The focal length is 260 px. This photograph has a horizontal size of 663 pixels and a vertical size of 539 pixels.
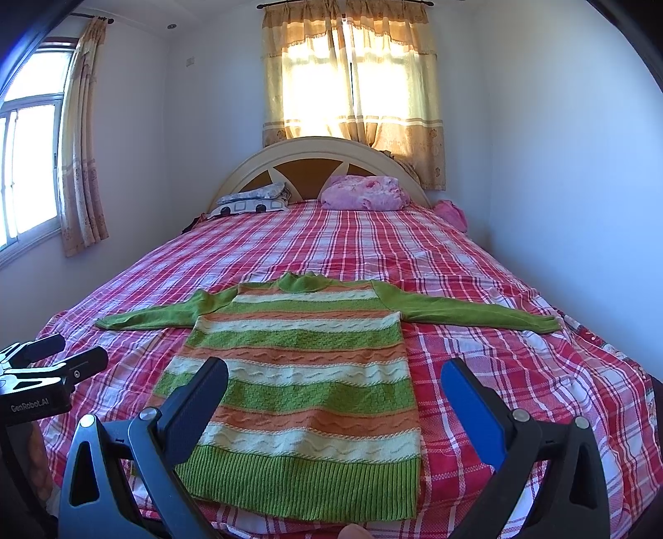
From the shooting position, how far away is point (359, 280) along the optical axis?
640 millimetres

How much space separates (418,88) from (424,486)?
2261 mm

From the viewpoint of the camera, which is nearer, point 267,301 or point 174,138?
point 267,301

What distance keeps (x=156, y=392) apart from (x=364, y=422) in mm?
333

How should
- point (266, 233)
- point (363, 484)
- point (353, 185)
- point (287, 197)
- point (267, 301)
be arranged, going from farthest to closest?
1. point (287, 197)
2. point (353, 185)
3. point (266, 233)
4. point (267, 301)
5. point (363, 484)

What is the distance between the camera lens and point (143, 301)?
23.78 inches

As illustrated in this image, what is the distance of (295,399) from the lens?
323mm

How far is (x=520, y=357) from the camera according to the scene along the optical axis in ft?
1.13

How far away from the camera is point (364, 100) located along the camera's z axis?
62.94 inches

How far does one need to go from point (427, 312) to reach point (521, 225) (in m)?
1.62

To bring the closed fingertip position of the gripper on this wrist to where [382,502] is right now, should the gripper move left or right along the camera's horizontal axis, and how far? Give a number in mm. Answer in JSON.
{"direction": "right", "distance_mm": 51}

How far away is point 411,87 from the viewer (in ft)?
4.91

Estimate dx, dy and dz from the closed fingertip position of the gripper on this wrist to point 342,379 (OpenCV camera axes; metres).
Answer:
(0.012, 0.097, 0.216)

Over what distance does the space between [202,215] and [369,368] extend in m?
2.08

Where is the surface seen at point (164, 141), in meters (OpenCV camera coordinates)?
(-1.601, -1.372, 1.737)

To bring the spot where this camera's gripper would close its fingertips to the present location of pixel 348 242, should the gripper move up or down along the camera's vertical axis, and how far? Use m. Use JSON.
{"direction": "up", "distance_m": 0.202}

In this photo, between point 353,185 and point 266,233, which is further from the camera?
point 353,185

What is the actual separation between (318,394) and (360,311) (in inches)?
8.36

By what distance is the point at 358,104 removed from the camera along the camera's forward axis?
1.60 metres

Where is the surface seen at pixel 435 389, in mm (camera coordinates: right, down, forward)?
(147, 149, 322)

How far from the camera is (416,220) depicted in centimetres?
128.8

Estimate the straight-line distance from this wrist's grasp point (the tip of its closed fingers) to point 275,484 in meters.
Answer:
0.21

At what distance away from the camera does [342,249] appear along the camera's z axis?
89.9 cm

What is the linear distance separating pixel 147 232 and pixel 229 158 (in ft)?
3.10

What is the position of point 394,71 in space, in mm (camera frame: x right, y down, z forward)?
(492, -1703, 1454)

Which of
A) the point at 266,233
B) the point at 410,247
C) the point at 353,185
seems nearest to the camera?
the point at 410,247

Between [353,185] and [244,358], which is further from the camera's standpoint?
[353,185]
